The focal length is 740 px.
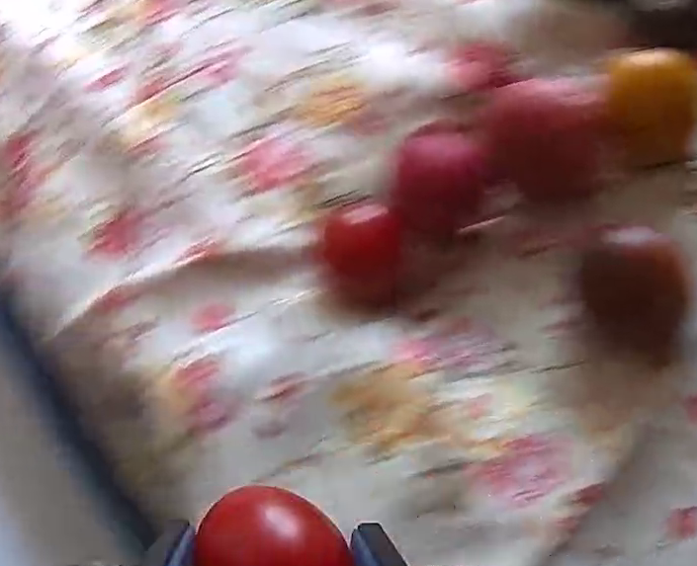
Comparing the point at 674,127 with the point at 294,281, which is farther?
the point at 294,281

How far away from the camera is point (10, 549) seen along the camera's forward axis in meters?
0.273

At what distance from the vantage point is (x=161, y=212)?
0.279 meters

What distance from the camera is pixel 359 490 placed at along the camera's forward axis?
21.1 cm

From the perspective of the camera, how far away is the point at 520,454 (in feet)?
0.656

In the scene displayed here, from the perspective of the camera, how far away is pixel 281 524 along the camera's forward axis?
127 mm

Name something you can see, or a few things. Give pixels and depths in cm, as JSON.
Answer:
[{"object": "red tomato", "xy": [275, 564], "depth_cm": 12.2}]

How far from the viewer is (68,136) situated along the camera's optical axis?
0.330 m

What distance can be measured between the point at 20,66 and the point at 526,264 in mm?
302

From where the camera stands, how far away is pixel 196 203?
27.1 centimetres

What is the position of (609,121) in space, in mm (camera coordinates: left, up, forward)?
(-84, 53, 224)

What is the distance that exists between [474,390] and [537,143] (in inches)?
3.08

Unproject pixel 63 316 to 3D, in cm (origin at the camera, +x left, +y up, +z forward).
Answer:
(11.8, -1.3, 29.0)

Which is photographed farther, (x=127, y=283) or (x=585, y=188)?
(x=127, y=283)

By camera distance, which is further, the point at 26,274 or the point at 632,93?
the point at 26,274

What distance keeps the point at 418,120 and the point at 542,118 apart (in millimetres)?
54

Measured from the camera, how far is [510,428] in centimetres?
20.6

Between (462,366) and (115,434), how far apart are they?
0.437ft
